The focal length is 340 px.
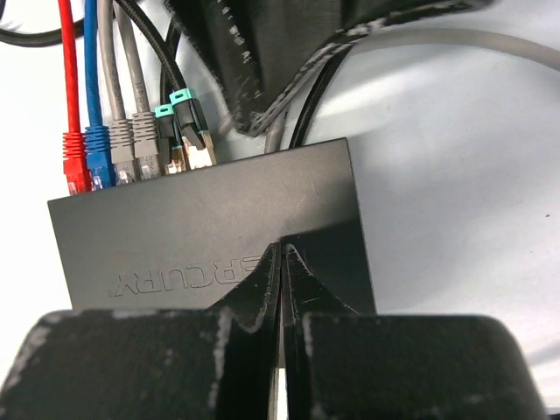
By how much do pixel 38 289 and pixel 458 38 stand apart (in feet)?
0.932

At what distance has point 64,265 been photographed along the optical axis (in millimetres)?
182

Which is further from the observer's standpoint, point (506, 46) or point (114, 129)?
point (114, 129)

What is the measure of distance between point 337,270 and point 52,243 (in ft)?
0.606

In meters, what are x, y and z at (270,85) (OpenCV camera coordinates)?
(-0.005, -0.048, 0.128)

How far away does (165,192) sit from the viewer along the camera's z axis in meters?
0.160

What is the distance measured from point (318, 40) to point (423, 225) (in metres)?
0.103

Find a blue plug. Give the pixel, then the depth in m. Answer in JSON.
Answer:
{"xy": [99, 158], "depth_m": 0.178}

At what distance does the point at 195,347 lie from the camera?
3.2 centimetres

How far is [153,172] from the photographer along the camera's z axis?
0.165m

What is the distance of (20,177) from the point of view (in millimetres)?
213

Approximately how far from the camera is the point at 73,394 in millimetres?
30

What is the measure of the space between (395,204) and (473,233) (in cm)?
3.9

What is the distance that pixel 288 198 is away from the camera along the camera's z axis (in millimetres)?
147

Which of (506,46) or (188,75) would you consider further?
(188,75)

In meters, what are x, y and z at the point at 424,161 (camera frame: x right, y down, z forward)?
(0.066, -0.024, 0.161)

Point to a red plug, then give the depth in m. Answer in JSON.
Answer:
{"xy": [77, 162], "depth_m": 0.188}

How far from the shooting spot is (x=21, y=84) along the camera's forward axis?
0.658ft

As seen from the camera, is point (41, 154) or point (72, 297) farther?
point (41, 154)
